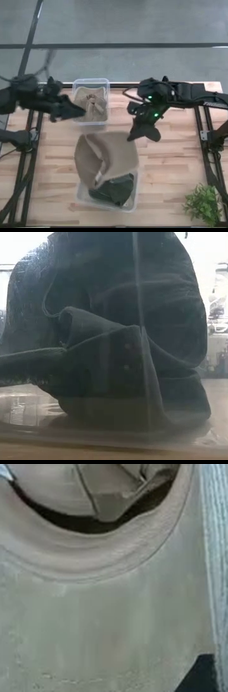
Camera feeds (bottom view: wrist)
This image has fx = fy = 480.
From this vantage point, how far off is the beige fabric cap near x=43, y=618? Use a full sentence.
Measured from the camera, the beige fabric cap near x=43, y=618 is 20 cm away.

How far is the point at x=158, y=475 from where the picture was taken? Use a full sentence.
From the lens, the point at x=158, y=475 is about 19 cm away.

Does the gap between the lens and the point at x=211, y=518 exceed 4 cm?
Yes.

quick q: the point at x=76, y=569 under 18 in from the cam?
Yes.

